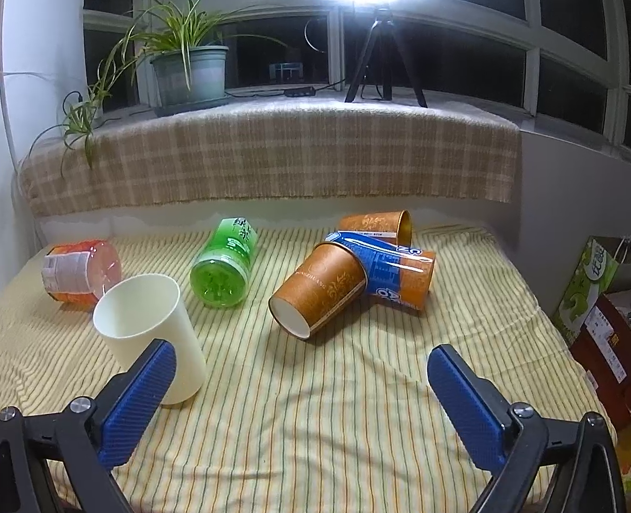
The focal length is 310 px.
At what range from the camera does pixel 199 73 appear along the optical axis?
0.43 m

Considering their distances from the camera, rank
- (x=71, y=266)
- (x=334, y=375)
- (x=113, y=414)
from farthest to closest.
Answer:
(x=71, y=266)
(x=334, y=375)
(x=113, y=414)

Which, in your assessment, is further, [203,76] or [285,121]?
[203,76]

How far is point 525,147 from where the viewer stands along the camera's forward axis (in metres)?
0.39

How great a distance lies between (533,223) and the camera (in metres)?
0.47

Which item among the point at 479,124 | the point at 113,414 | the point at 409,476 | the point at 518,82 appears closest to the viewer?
the point at 113,414

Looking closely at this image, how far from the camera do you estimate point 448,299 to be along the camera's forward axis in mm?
336

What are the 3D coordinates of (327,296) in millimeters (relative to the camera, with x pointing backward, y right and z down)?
(-279, 11, 36)

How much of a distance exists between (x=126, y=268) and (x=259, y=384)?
291mm

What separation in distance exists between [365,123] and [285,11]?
0.87 m

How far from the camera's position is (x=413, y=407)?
224 millimetres

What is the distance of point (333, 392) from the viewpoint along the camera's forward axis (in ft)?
0.80

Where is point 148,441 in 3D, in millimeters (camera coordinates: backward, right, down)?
(-188, -135, 154)

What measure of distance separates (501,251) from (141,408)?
504 mm

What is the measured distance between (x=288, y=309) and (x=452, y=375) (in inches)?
7.84

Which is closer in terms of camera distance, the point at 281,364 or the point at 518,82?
the point at 281,364

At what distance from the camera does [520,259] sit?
51.9 cm

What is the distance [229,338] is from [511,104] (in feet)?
4.79

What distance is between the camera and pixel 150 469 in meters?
0.17

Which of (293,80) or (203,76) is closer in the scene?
(203,76)

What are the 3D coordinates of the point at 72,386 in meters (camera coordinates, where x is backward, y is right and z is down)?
(-0.216, -0.247, 0.136)

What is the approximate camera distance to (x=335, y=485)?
17.1 centimetres

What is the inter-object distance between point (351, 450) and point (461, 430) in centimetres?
15.2
